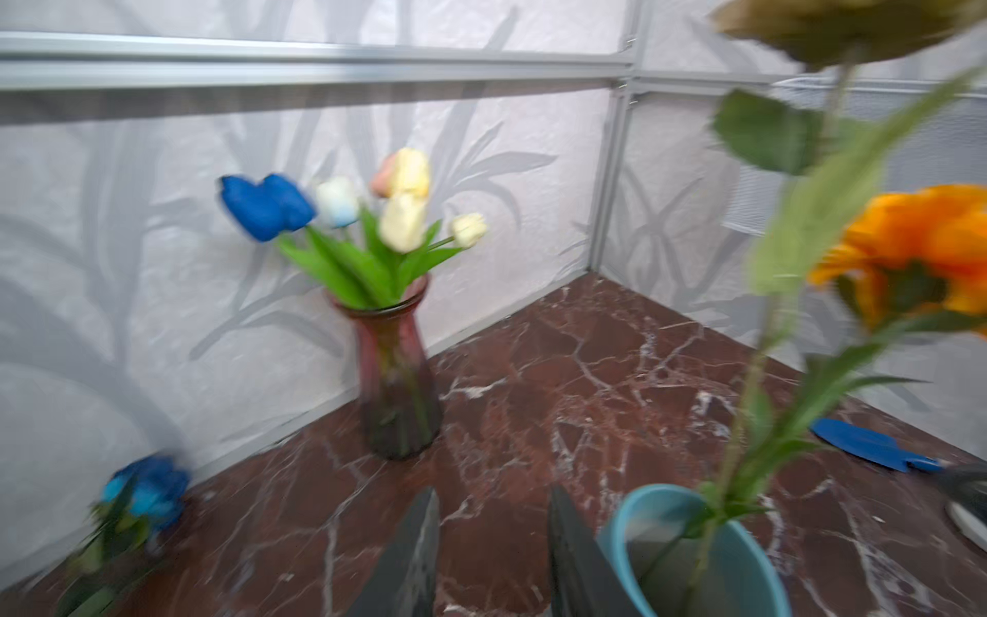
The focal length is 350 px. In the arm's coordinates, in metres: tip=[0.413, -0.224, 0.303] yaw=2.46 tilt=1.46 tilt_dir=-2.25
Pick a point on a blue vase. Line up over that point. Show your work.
Blue vase: pixel (742, 590)
Spot straight below the gripper: below the image
Offset right in the image: about 0.122 m
Offset up in the image: about 0.016 m
Image right, in the arm's axes = (cos(yaw), sin(yaw)) = (cos(2.46), sin(2.46)) = (-0.777, 0.630)
Image up, in the arm's axes = (-sin(yaw), cos(yaw)) = (-0.630, -0.777)
Move = offset right * image right + offset up * image up = 0.122 * (-0.777, 0.630) + 0.016 * (-0.630, -0.777) = (-0.105, 0.064) m
Goal = tip + move = (0.413, -0.224) + (-0.105, 0.064) = (0.308, -0.160) m
Length of the move = sqrt((-0.105)^2 + 0.064^2) = 0.123 m
Lined up already (within 0.02 m)? 0.123 >= 0.02, so no
